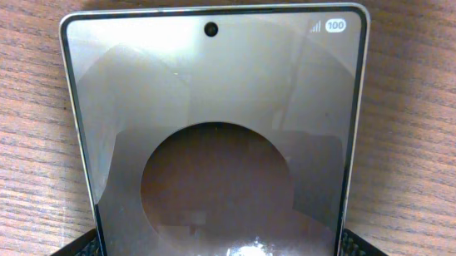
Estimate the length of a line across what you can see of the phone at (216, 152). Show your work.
Real size: about 8.6 cm
Edges: (81, 154), (353, 150)
Apparent size = sqrt((353 - 81)^2 + (154 - 150)^2) = 272 px
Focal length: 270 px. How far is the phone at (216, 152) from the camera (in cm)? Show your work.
Depth = focal length * real size / apparent size = 270 * 8.6 / 272 = 8.5 cm
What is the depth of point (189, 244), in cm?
9.4
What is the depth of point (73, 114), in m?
0.084
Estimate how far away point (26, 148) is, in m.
0.087
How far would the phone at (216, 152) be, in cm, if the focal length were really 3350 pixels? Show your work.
Depth = focal length * real size / apparent size = 3350 * 8.6 / 272 = 105.9 cm
